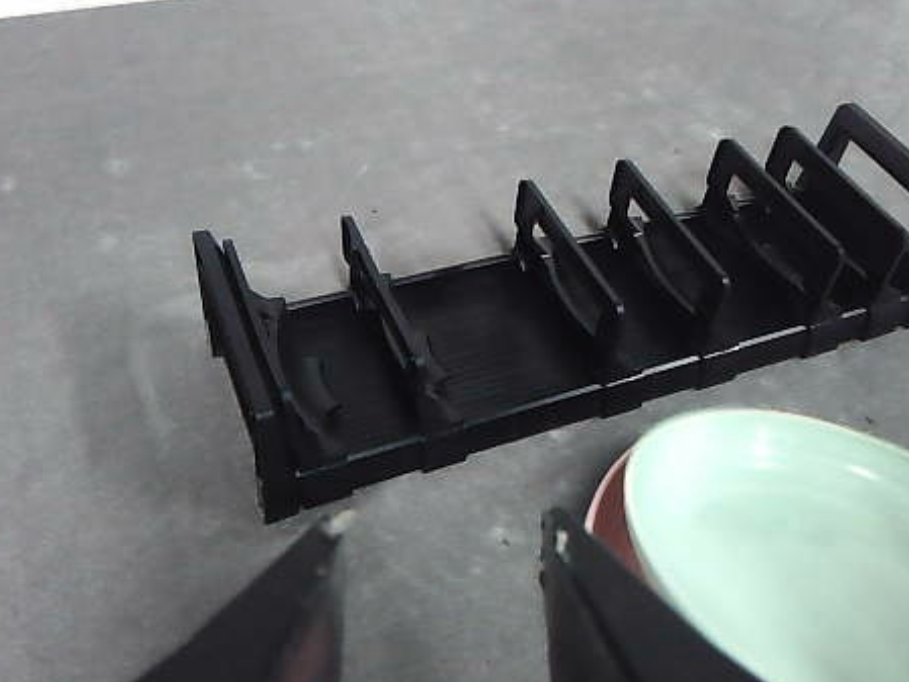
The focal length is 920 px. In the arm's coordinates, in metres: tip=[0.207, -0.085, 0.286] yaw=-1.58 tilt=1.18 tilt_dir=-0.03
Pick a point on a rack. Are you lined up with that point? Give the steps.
Rack: at (371, 381)
Going straight down, the gripper lands: below the image
Offset right in the image ≈ -0.026 m
Offset up in the image ≈ 0.257 m
Image right, in the arm's axes = (cos(yaw), sin(yaw)) = (cos(-1.58), sin(-1.58)) = (-0.009, -1.000)
Image up, in the arm's axes = (-sin(yaw), cos(yaw)) = (1.000, -0.009)
Move = offset right * image right + offset up * image up = -0.026 * (-0.009, -1.000) + 0.257 * (1.000, -0.009) = (0.257, 0.024) m
Goal = tip + move = (0.207, -0.085) + (0.257, 0.024) = (0.464, -0.061) m
Distance to move = sqrt(0.257^2 + 0.024^2) = 0.258 m
Lined up (within 0.02 m)? 0.258 >= 0.02, so no
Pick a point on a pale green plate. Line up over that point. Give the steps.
Pale green plate: at (887, 593)
Going straight down, the gripper lands: below the image
Offset right in the image ≈ 0.191 m
Offset up in the image ≈ 0.131 m
Image right, in the arm's axes = (cos(yaw), sin(yaw)) = (cos(-1.58), sin(-1.58)) = (-0.009, -1.000)
Image up, in the arm's axes = (-sin(yaw), cos(yaw)) = (1.000, -0.009)
Move = offset right * image right + offset up * image up = 0.191 * (-0.009, -1.000) + 0.131 * (1.000, -0.009) = (0.129, -0.192) m
Goal = tip + move = (0.207, -0.085) + (0.129, -0.192) = (0.336, -0.277) m
Distance to move = sqrt(0.129^2 + (-0.192)^2) = 0.231 m
Lined up already (within 0.02 m)? 0.231 >= 0.02, so no
